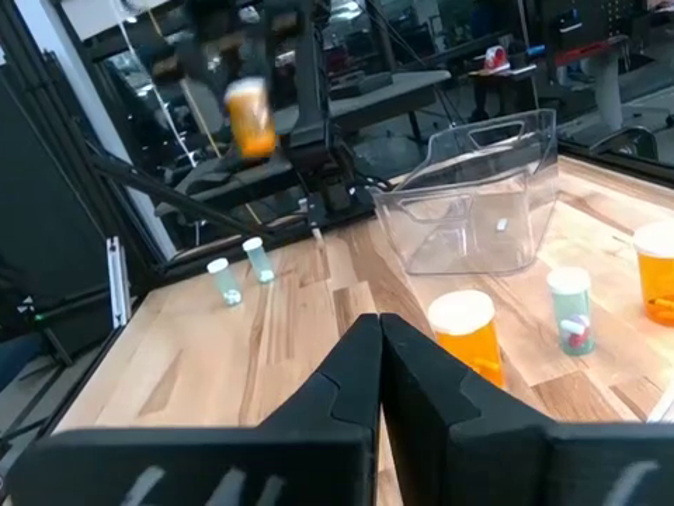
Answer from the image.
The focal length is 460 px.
farther from camera: point <409, 20> than point <139, 399>? Return a boolean.
True
Estimate the real-world distance between point <513, 385> and point <150, 478>. (in metres) Leave out the unit.
0.33
Distance from camera to point <551, 49>: does it exceed 5 m? Return a boolean.
False
In this image, which is closer: point <150, 478> or point <513, 385>?
point <150, 478>
Less than 2 m from the camera: is that where point <612, 113> is? Return a boolean.
False
